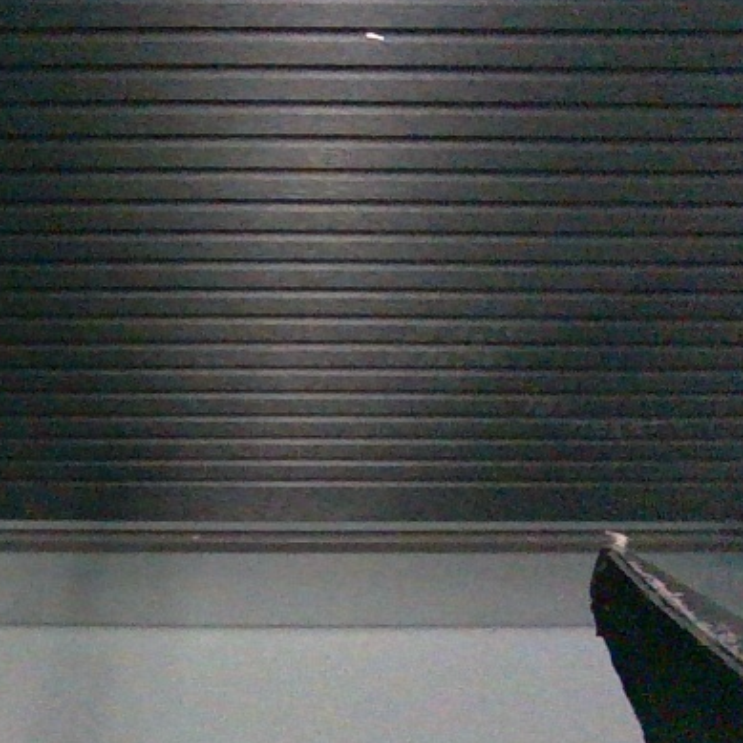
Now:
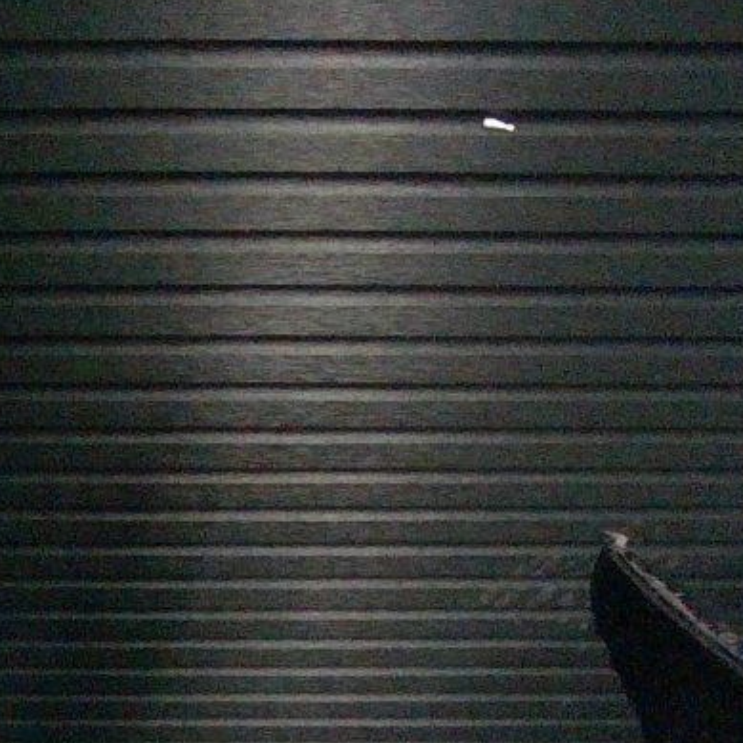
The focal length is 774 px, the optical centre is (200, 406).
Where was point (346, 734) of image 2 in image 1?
[313, 474]
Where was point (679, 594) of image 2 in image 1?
on the gripper
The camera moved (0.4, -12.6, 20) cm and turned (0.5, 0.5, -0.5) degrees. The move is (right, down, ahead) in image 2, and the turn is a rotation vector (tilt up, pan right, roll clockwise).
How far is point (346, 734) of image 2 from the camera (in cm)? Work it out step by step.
Match in image 1: (313, 474)
Lens distortion: small
With the camera's turn undone = (313, 474) rotated by (-0.5, -0.5, 0.5) degrees = (306, 482)
Parallax in y = 482 − 734 = -252 px
Pixels from centre = 482 − 406 = 76 px
Depth = (focal length × move down − pixels from centre × move ahead) / parallax = (774 × (-12.6) − 76 × 20) / (-252) = (-9752.4 − 1520) / (-252) = -11272.4 / (-252) = 44.7 cm
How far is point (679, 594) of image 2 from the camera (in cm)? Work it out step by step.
Match in image 1: it moves with the camera, so can't triangulate
Estimated depth ≈ 8.7 cm
